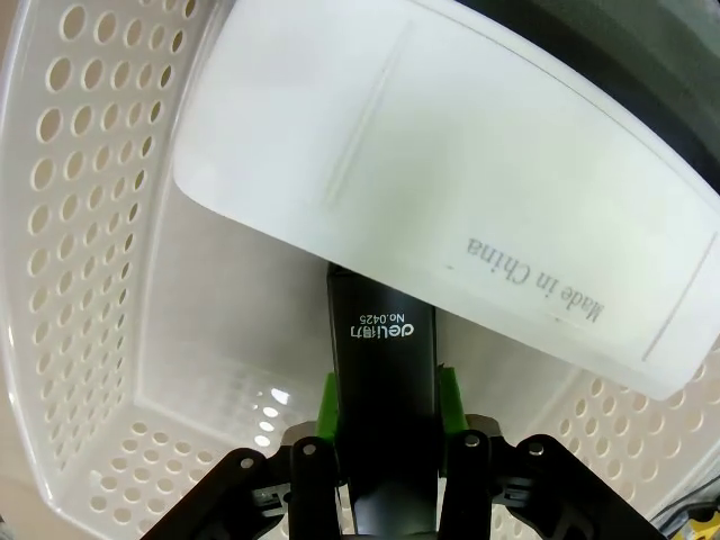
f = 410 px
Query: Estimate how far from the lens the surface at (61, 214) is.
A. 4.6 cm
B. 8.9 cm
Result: B
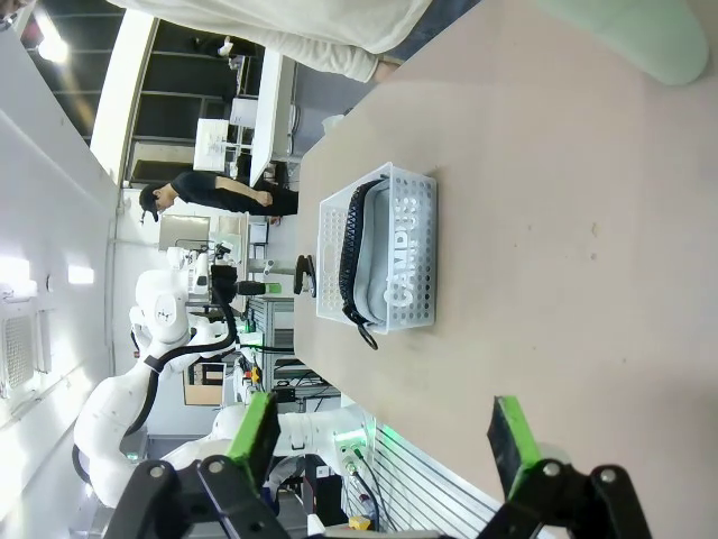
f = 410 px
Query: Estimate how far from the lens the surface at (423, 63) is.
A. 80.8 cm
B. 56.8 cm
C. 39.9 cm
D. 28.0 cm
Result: B
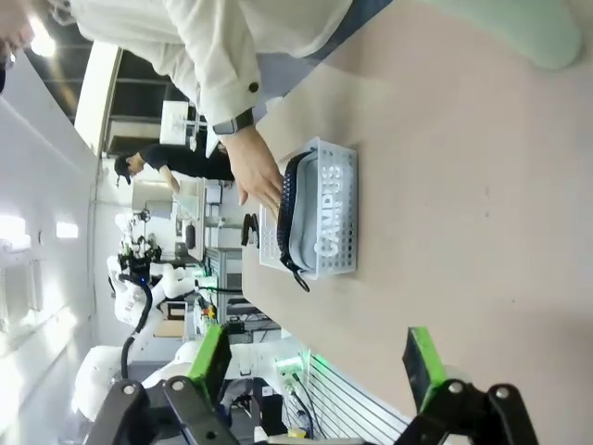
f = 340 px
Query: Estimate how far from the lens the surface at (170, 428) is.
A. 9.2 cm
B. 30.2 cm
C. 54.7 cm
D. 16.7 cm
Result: A
